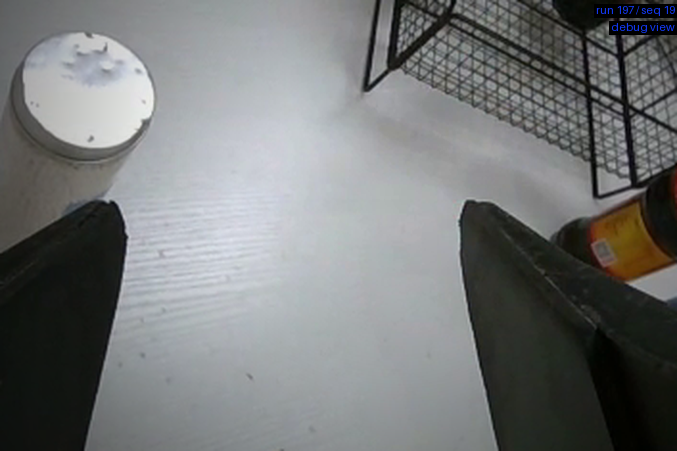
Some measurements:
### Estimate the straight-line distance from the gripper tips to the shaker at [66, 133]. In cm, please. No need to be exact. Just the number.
17

